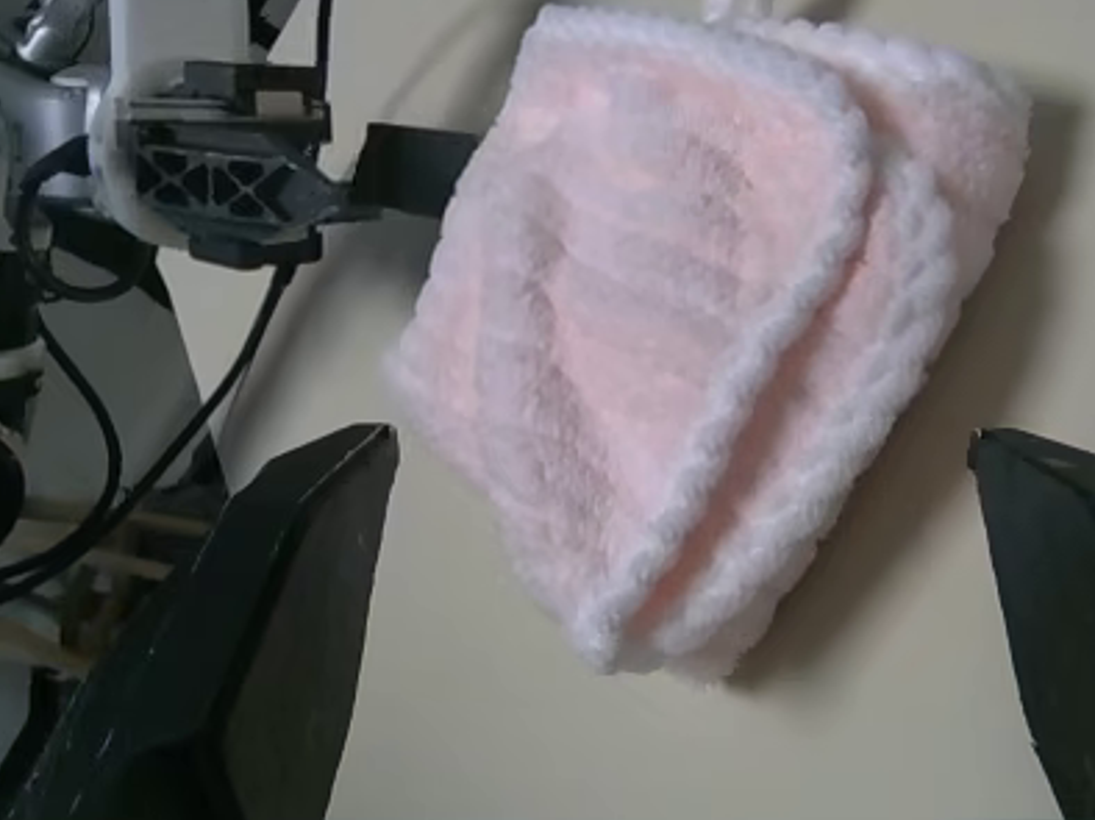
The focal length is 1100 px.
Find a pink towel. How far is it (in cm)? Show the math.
Position in the image: (718, 232)
Endpoints: (525, 582), (821, 28)
Span in pixels = √((821 − 525)² + (582 − 28)²) = 628 px
Actual span ≈ 11.2 cm
Distance = focal length × actual span ÷ span in pixels = 1100 × 11.2 ÷ 628 = 19.6 cm
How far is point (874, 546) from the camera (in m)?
0.19
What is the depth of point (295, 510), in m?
0.10
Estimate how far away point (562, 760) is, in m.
0.23
